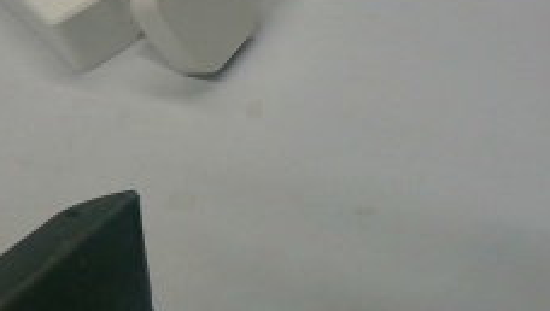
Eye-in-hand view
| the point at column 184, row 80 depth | 20.8 cm |
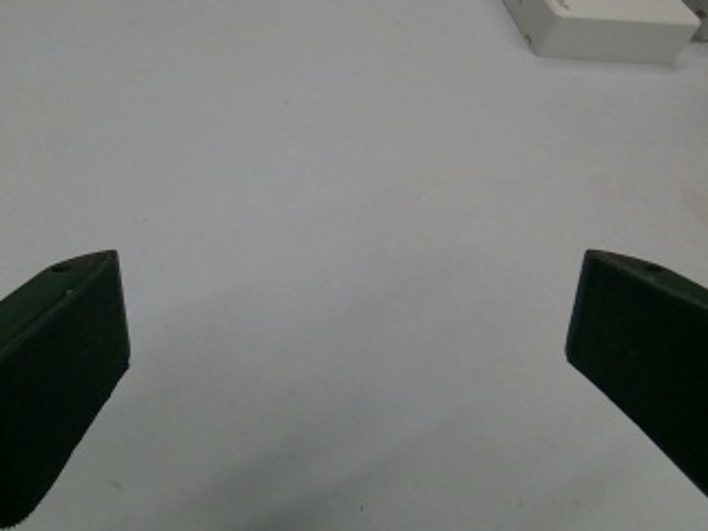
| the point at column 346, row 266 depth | 17.0 cm |
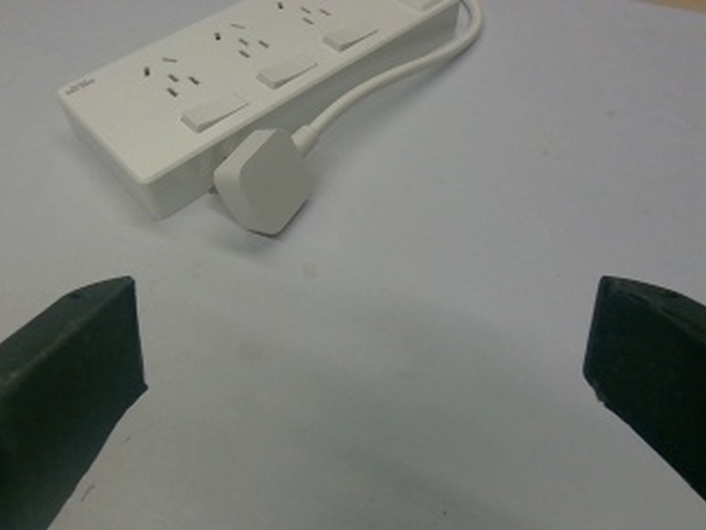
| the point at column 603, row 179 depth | 23.6 cm |
